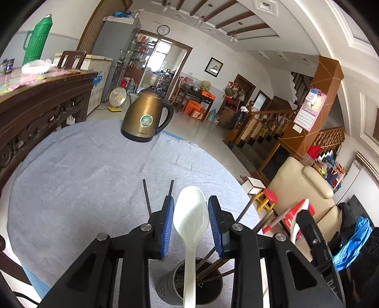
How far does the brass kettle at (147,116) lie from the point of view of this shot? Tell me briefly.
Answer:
Roughly 0.55 meters.
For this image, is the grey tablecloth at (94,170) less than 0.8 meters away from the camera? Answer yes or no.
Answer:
Yes
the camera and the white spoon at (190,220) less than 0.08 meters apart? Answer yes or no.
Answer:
No
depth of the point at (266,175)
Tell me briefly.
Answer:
That's 2.21 meters.
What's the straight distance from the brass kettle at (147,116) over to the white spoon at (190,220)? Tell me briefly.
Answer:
approx 0.52 meters
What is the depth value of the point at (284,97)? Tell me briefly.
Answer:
Around 4.44 meters.
